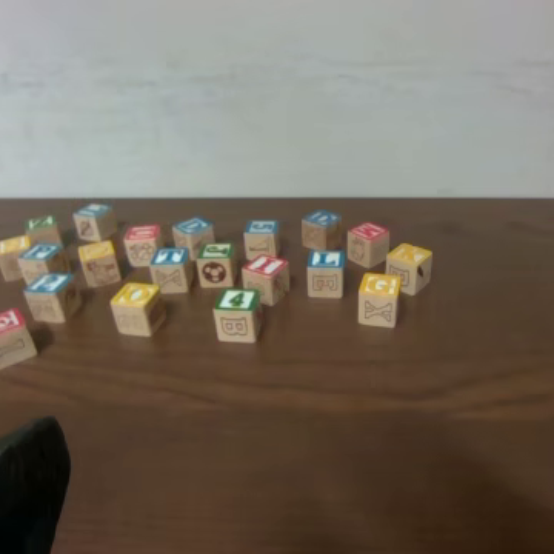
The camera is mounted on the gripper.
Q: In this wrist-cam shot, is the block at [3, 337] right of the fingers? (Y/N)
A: N
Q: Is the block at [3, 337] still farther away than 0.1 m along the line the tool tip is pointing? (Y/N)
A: Y
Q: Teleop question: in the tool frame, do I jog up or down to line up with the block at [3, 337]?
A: down
